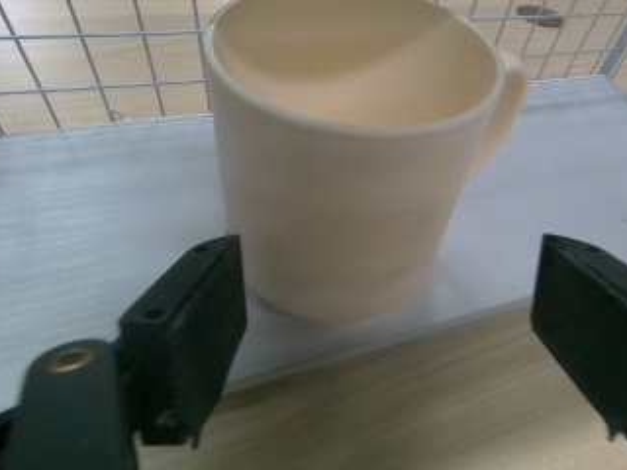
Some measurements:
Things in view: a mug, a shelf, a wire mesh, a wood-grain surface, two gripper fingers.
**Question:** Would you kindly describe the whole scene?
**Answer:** A pale, cream-coloured cup with a handle stands on a light grey shelf, with thin wire mesh behind it. Dark gripper fingers reach in from the left and right, and a light wood-grain surface can be seen below and behind the shelf.

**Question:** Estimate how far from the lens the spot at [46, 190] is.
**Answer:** 7.8 inches.

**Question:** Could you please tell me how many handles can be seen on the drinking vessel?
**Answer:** There is one handle visible.

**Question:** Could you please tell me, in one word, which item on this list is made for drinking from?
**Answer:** Mug

